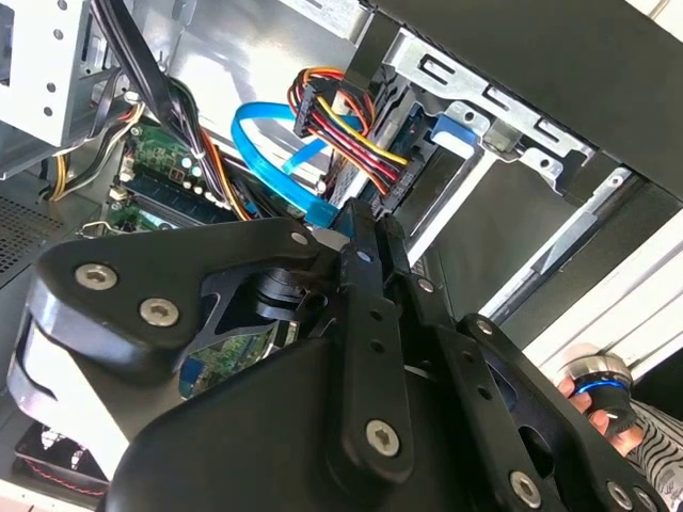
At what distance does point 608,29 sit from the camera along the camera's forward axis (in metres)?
0.124

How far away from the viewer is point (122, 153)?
0.329 metres

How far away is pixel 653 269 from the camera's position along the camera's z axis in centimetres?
36.7

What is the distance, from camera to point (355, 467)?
0.199ft

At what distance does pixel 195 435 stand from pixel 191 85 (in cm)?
30.7

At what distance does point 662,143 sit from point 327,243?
11.8cm

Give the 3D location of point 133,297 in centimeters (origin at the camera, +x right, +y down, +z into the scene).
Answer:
(-3.6, 0.8, 7.4)

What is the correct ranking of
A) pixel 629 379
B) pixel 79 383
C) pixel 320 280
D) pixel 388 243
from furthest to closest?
pixel 629 379
pixel 388 243
pixel 320 280
pixel 79 383

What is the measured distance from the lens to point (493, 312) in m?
0.192

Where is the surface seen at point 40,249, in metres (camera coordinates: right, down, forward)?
(-0.216, -0.003, 0.301)

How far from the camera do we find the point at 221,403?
0.220 feet

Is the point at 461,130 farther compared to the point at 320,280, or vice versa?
the point at 461,130

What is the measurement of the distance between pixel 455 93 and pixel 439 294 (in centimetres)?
6.9

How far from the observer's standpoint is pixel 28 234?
0.306 m

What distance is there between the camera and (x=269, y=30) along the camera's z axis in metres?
0.288

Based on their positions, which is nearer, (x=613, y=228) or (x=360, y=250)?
(x=360, y=250)
